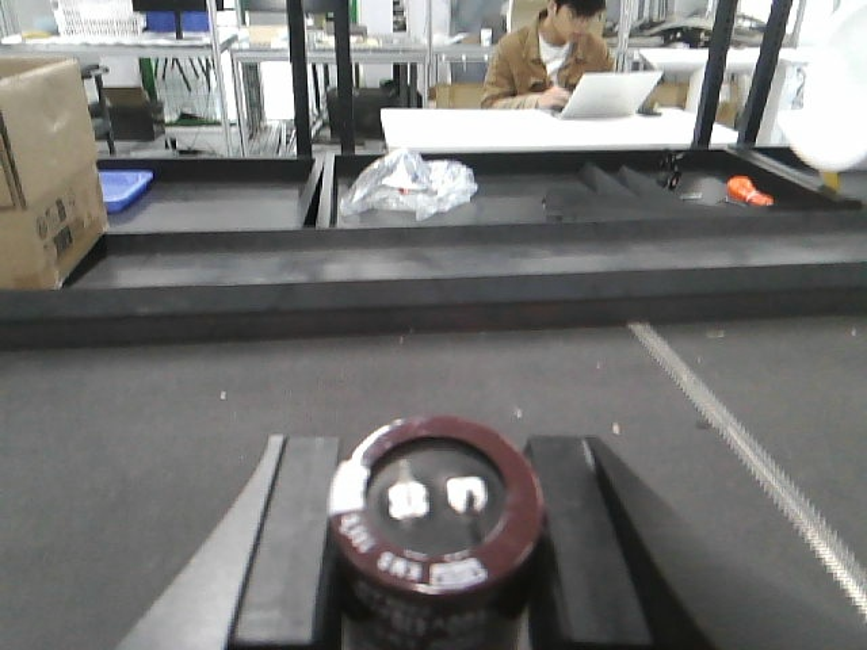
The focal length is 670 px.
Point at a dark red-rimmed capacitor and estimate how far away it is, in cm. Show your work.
Location: (435, 504)
Endpoints: (332, 532), (539, 532)
Size in the image = 539 - 332 = 207 px
True size: about 2.8 cm
Distance = focal length * true size / size in the image = 670 * 2.8 / 207 = 9.1 cm
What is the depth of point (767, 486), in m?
0.588
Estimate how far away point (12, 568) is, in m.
0.500
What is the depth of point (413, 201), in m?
1.493
